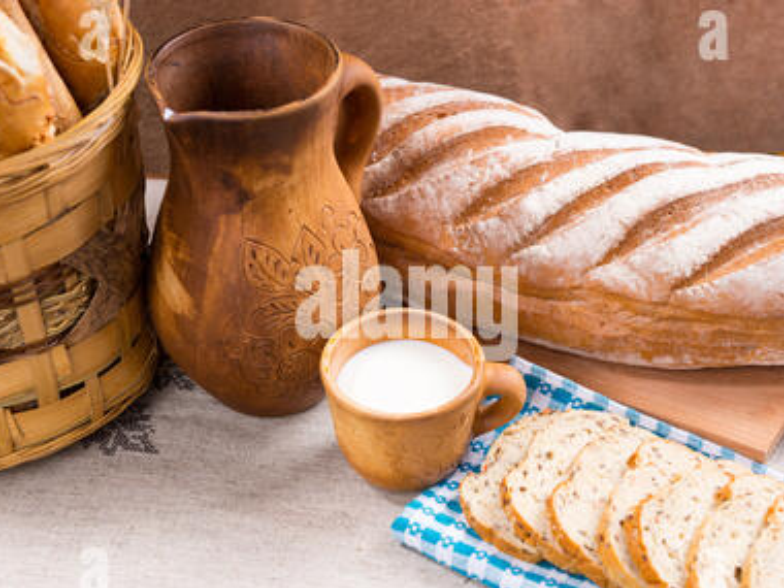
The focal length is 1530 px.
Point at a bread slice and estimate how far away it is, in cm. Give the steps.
Position in the image: (626, 500)
Endpoints: (613, 582), (663, 440)
Size in the image = sqrt((663 - 613)^2 + (582 - 440)^2) = 151 px
Actual size ≈ 8.2 cm
Depth = focal length * actual size / size in the image = 1530 * 8.2 / 151 = 83.1 cm
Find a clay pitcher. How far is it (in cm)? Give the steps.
Position in the image: (258, 201)
Endpoints: (242, 411), (271, 19)
Size in the image = sqrt((271 - 242)^2 + (411 - 19)^2) = 393 px
Actual size ≈ 21.9 cm
Depth = focal length * actual size / size in the image = 1530 * 21.9 / 393 = 85.3 cm
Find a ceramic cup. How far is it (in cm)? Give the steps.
Position in the image: (423, 430)
Endpoints: (333, 415), (525, 386)
Size in the image = sqrt((525 - 333)^2 + (415 - 386)^2) = 194 px
Actual size ≈ 10.8 cm
Depth = focal length * actual size / size in the image = 1530 * 10.8 / 194 = 85.2 cm
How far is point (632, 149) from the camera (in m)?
0.967
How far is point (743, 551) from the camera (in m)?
0.799
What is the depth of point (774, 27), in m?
1.197
